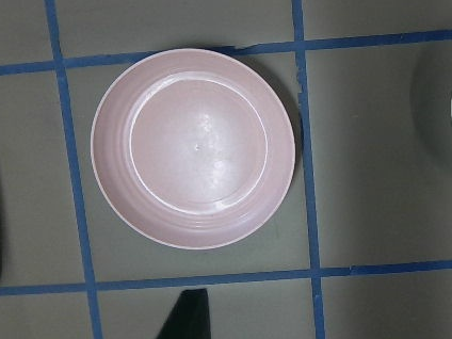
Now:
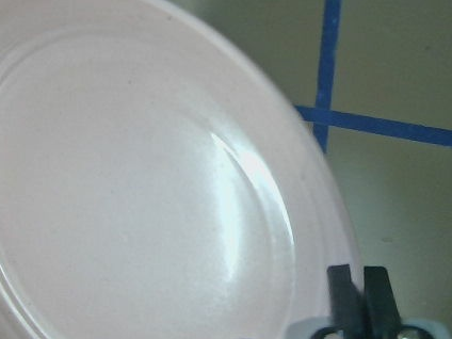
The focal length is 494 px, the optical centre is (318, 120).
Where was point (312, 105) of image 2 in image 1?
[293, 40]
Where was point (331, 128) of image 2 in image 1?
[306, 52]
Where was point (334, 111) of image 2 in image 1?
[305, 40]
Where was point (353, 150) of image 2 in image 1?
[323, 62]
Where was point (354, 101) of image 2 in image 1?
[318, 31]
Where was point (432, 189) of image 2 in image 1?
[373, 73]
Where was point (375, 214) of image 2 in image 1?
[343, 99]
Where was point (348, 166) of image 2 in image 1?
[321, 73]
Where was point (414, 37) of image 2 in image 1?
out of view
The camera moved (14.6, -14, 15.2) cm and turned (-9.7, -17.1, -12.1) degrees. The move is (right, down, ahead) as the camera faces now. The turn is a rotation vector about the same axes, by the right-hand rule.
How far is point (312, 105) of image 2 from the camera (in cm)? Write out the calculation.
Match in image 1: (293, 40)
Lens distortion: small
Corrected for the turn = (293, 40) rotated by (9.7, 17.1, 12.1) degrees = (473, -41)
Disparity in x = 473 − 312 = 161 px
Pixels from centre = 473 − 318 = 155 px
Depth = (focal length × move right − pixels from centre × move ahead) / disparity = (494 × 14.6 − 155 × 15.2) / 161 = (7212.4 − 2356) / 161 = 4856.4 / 161 = 30.2 cm
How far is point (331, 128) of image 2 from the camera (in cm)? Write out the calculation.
Match in image 1: (306, 52)
Lens distortion: small
Corrected for the turn = (306, 52) rotated by (9.7, 17.1, 12.1) degrees = (484, -26)
Disparity in y = -26 − 128 = -154 px
Pixels from centre = -26 − 120 = -146 px
Depth = (focal length × move down − pixels from centre × move ahead) / disparity = (494 × (-14) − (-146) × 15.2) / (-154) = (-6916 − (-2219.2)) / (-154) = -4696.8 / (-154) = 30.5 cm
